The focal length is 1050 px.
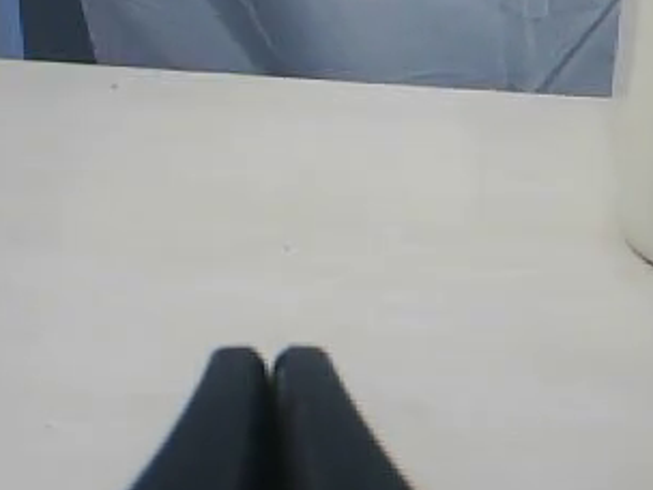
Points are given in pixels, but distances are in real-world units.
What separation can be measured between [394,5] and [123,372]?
1.640 feet

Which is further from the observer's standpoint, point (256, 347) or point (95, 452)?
point (256, 347)

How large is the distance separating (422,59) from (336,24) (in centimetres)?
7.7

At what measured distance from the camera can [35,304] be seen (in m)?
0.467

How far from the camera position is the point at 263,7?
893mm

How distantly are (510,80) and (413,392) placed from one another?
47.9 centimetres

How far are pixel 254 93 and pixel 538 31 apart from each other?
27.5cm

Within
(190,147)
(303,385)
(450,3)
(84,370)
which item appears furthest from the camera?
(450,3)

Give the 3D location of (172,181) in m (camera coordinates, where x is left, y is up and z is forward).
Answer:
(0.083, 0.034, 0.565)

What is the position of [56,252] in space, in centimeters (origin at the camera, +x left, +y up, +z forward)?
(12.9, -0.4, 50.2)

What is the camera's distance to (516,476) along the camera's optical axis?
39.8 centimetres

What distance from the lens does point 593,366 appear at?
45.2 cm

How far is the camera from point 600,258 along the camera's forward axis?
52.2cm

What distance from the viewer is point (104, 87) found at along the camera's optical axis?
0.666m

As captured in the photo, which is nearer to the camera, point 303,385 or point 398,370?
point 303,385

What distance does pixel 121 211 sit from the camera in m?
0.535

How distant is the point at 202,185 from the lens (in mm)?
562

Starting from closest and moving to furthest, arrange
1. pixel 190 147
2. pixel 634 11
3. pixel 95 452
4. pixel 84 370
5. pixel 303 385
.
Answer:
1. pixel 303 385
2. pixel 95 452
3. pixel 84 370
4. pixel 634 11
5. pixel 190 147

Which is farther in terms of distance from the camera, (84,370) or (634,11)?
(634,11)

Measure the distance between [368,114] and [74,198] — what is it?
0.644 ft

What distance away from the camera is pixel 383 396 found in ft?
1.407

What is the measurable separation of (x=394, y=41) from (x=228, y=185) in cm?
34.6

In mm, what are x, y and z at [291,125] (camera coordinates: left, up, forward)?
(21, 72, 631)
